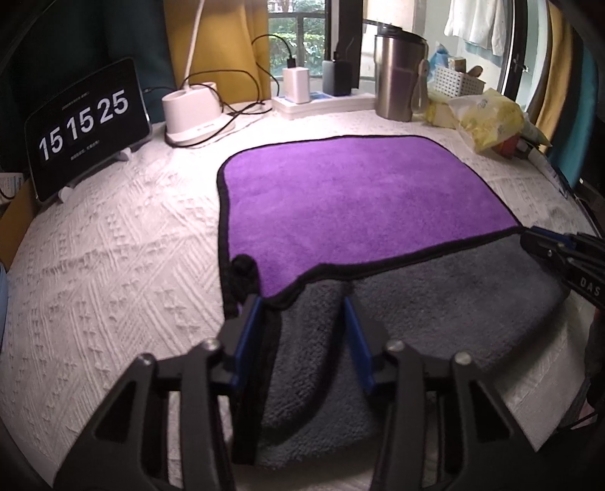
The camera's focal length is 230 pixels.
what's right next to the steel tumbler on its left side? a white power strip with plugged-in chargers
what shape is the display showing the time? It's a flat rectangle with rounded corners.
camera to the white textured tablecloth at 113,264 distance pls 5.8 inches
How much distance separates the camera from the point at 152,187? 8.4 inches
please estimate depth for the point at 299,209 7.1 inches
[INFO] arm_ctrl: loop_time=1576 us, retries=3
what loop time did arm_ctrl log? 1576 us
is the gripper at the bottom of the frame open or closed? It's open, with a gap between the two blue-tipped fingers.
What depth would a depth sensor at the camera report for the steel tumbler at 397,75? 10.5 inches
